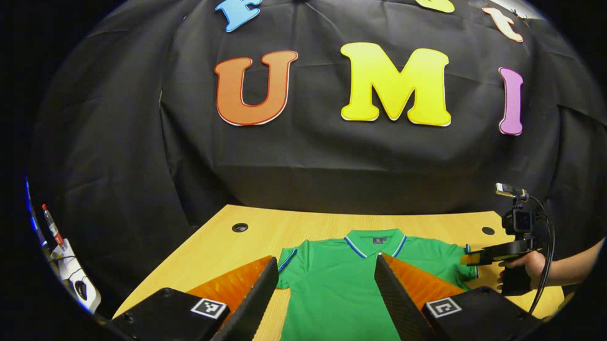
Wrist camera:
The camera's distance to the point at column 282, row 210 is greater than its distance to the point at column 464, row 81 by 28.2 cm.
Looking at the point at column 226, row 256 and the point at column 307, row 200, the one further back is the point at column 307, row 200.
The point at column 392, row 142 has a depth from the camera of 52.0 cm.
